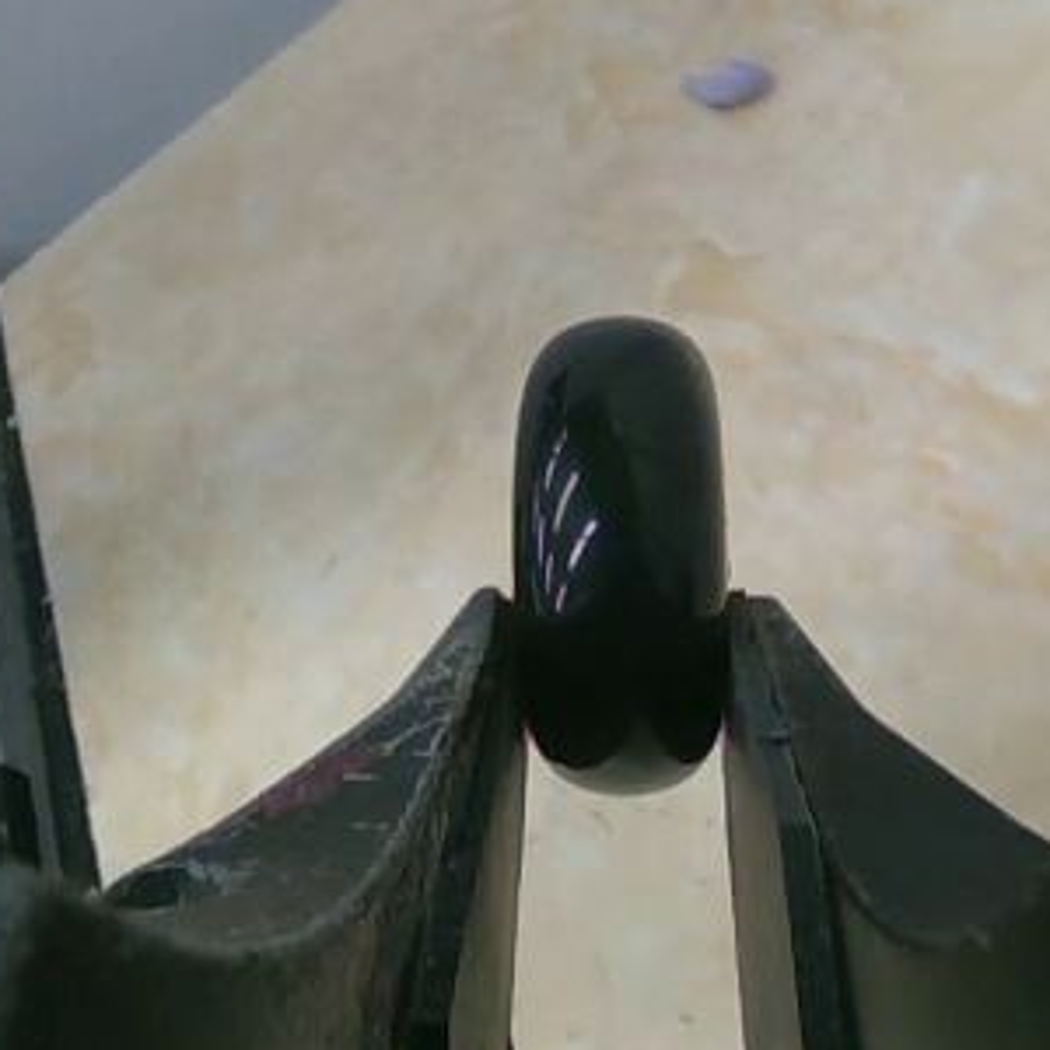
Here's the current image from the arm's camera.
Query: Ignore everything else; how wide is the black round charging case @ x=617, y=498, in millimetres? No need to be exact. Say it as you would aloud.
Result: twenty millimetres
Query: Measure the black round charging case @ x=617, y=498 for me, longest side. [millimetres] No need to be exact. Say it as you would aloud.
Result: forty-eight millimetres
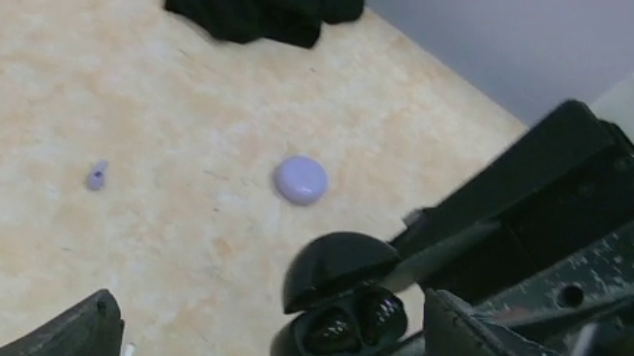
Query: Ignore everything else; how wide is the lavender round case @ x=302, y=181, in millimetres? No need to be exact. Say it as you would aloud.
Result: fifty millimetres
